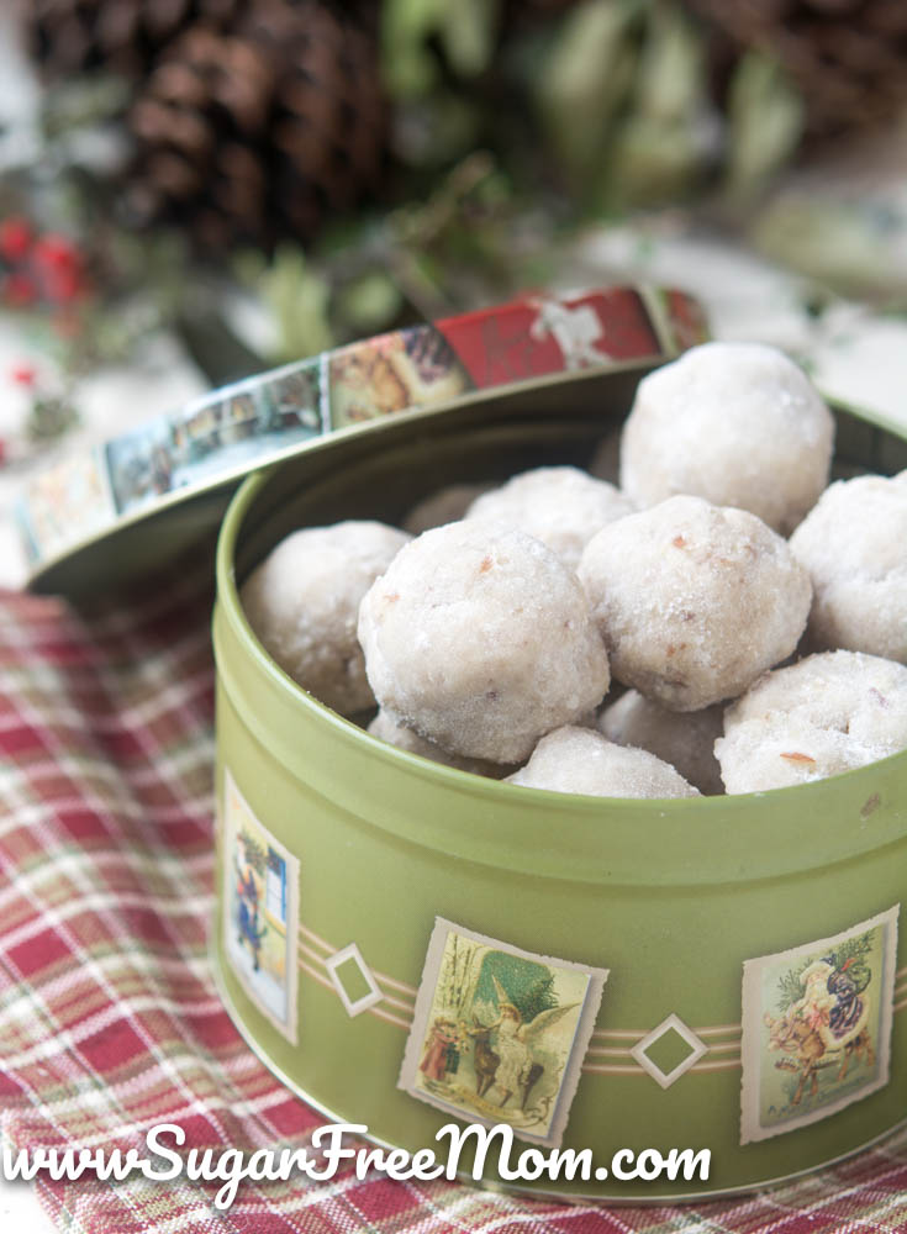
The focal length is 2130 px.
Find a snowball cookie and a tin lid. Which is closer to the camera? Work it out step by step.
Snowball cookie: at (483, 641), depth ≈ 31.6 cm
Tin lid: at (309, 406), depth ≈ 36.8 cm
Compare the depths: 31.6 < 36.8
Closer: snowball cookie
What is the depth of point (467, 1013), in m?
0.323
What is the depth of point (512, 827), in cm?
30.4
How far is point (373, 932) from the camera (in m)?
0.326
